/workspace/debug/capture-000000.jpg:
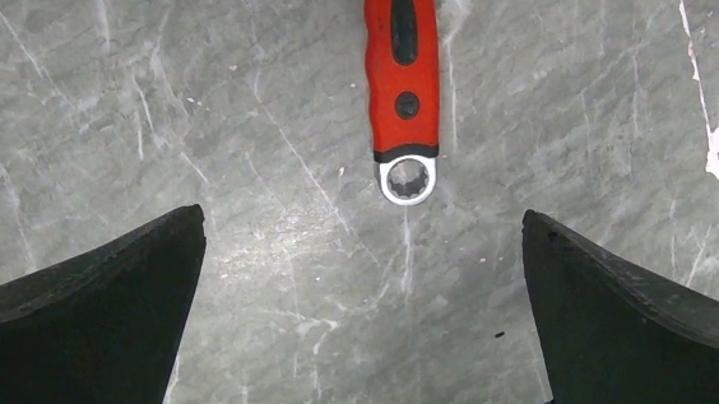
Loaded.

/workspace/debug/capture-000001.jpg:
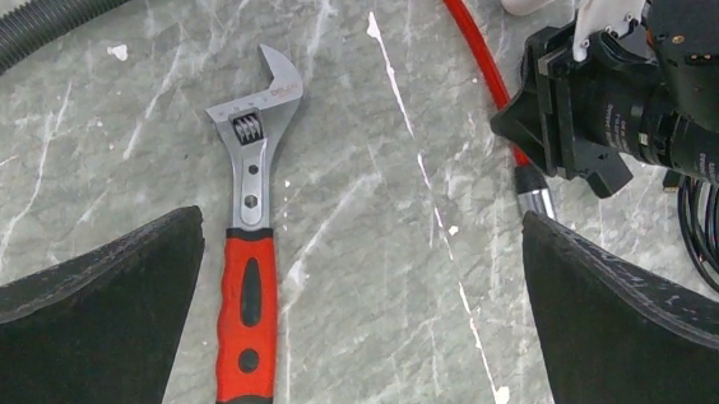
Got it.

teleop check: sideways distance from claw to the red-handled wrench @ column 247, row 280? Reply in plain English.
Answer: 7.8 cm left.
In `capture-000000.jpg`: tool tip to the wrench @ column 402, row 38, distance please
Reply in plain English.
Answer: I estimate 13.5 cm.
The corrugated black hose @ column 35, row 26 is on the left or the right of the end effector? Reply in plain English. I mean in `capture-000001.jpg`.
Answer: Left for the corrugated black hose @ column 35, row 26.
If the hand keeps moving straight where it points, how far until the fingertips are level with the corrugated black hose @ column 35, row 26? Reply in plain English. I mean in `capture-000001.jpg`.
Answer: Approx. 17.8 cm.
